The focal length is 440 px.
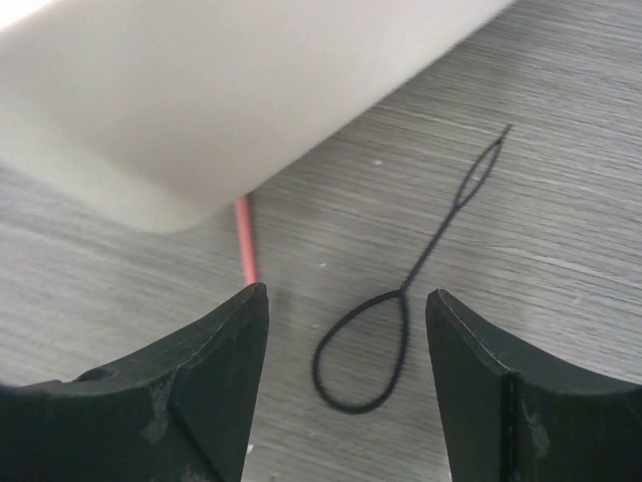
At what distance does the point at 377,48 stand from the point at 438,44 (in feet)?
0.088

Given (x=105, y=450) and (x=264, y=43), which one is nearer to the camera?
(x=105, y=450)

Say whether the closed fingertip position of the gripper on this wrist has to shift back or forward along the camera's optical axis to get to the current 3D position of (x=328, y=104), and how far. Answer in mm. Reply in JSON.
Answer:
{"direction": "back", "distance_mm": 35}

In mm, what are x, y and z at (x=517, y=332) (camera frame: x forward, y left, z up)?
(170, -80, -37)

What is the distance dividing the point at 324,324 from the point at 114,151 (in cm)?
11.6

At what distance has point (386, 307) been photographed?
0.587 ft

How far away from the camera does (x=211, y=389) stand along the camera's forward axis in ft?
0.300

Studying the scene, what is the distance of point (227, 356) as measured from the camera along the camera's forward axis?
0.103 metres

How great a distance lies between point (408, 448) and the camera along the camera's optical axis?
16.4cm

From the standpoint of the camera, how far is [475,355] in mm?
86

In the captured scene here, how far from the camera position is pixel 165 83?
79mm

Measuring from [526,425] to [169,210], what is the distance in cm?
9.1

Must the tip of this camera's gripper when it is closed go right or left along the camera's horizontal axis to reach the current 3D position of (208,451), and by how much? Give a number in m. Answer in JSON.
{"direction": "left", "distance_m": 0.031}

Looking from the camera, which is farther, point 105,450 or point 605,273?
point 605,273

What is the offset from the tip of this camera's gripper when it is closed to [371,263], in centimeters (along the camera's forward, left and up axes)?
(3.6, -1.3, 1.0)

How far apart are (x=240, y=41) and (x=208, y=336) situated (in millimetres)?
62

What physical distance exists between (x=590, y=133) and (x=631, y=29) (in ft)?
0.201

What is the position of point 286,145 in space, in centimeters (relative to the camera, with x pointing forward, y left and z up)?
(11.6, 0.9, 2.5)

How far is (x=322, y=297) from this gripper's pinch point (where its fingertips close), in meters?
0.035

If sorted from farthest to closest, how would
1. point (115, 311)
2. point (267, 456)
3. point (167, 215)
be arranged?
point (115, 311) → point (267, 456) → point (167, 215)

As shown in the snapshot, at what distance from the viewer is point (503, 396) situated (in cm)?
7.1

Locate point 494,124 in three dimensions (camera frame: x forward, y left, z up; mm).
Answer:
(194, -80, 54)

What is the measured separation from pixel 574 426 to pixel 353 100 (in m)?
0.095

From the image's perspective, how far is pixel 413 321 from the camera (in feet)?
0.577

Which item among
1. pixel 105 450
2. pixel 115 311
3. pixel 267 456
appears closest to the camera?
pixel 105 450

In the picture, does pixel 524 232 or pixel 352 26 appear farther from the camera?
pixel 524 232

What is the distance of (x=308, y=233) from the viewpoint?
0.627ft
